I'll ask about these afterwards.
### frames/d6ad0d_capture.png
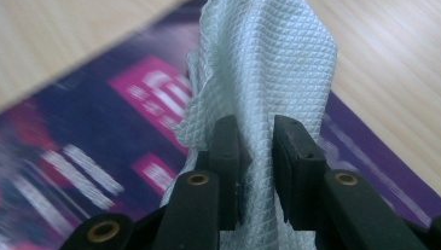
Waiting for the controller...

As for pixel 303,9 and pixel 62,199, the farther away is pixel 303,9.
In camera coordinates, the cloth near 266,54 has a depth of 107 millimeters.
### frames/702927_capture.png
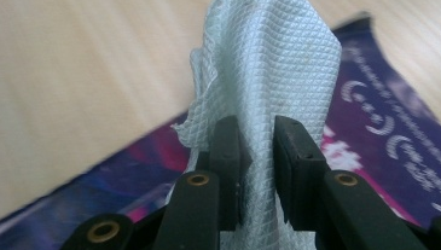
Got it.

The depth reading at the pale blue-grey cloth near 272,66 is 105 millimeters.
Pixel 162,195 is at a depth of 113 millimeters.
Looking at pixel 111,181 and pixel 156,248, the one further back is pixel 111,181.
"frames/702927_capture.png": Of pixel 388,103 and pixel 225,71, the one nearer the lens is pixel 225,71.
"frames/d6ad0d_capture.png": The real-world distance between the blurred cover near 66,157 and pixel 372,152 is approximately 142 millimeters.
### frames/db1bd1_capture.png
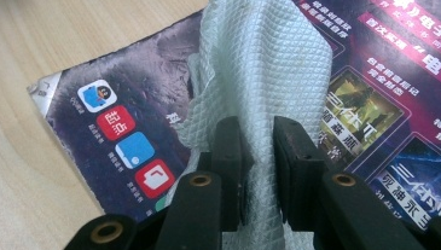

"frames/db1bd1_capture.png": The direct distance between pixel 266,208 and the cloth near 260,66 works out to 48 millimeters.
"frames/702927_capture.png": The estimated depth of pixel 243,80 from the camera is 92 millimeters.
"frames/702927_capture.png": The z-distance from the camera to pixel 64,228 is 107 millimeters.
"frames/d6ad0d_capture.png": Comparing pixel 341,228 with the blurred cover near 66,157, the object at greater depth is the blurred cover near 66,157.
